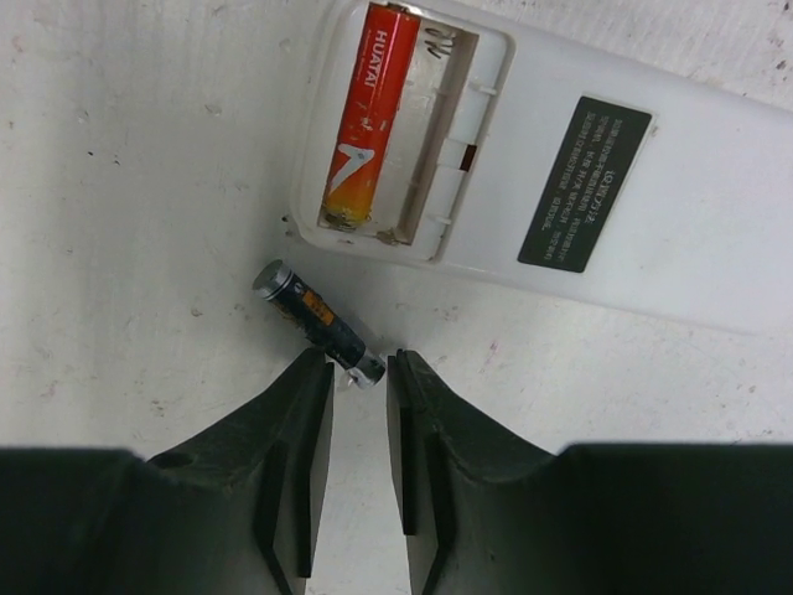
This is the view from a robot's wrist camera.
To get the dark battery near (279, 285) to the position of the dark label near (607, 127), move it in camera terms 71 millimeters right, 32 millimeters up and 22 millimeters back.
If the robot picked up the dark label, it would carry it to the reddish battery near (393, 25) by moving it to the left in the frame.
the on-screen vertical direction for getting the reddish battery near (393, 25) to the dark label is down
